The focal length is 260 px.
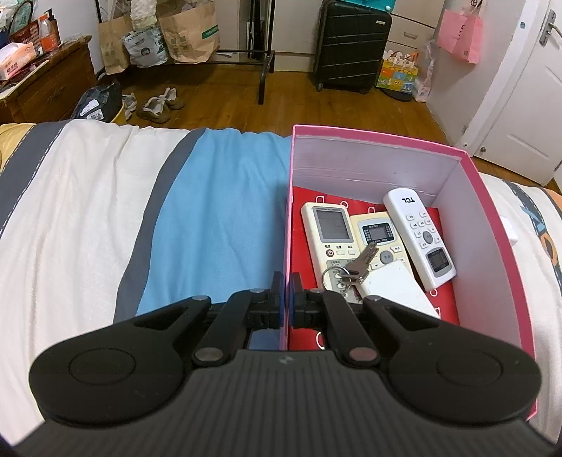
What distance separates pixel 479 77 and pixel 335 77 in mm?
807

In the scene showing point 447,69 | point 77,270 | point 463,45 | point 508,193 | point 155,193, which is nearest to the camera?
point 77,270

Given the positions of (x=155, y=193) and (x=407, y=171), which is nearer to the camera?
(x=407, y=171)

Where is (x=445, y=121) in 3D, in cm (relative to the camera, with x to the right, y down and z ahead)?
(96.4, -57.5, 127.3)

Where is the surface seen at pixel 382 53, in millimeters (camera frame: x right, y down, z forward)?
(539, -902, 1158)

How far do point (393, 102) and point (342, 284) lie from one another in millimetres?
1544

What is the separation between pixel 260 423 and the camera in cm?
4.0

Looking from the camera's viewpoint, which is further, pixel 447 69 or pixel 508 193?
pixel 447 69

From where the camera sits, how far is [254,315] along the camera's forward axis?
0.305ft

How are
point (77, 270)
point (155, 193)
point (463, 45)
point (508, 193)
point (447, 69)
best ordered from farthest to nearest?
point (447, 69) → point (463, 45) → point (508, 193) → point (155, 193) → point (77, 270)

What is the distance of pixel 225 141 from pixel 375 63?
126.5 cm

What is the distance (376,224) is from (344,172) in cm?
6.8

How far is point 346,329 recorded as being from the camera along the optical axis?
72 millimetres

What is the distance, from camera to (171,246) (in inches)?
10.75

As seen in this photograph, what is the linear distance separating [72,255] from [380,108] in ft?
4.98

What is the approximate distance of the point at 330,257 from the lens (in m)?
0.24

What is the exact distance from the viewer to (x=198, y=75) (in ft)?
4.44

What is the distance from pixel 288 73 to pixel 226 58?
0.40m

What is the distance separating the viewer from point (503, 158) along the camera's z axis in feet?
3.74

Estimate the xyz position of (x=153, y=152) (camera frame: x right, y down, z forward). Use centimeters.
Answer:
(-20.1, -10.1, 36.1)

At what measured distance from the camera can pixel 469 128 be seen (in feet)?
3.49

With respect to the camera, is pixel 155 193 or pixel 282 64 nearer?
pixel 155 193

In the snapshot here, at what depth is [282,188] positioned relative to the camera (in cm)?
33.4
